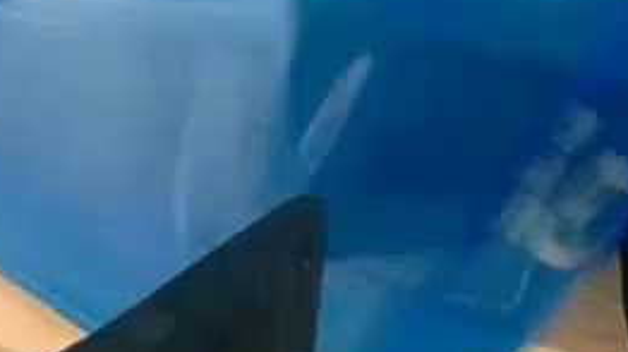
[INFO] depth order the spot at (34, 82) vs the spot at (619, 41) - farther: The spot at (34, 82).
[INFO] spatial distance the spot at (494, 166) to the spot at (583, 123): 1.4 cm.
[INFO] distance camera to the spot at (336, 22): 11.1 cm.
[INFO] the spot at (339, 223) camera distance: 12.1 cm.
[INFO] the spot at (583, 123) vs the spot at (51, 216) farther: The spot at (51, 216).
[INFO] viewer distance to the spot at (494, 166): 10.9 cm.
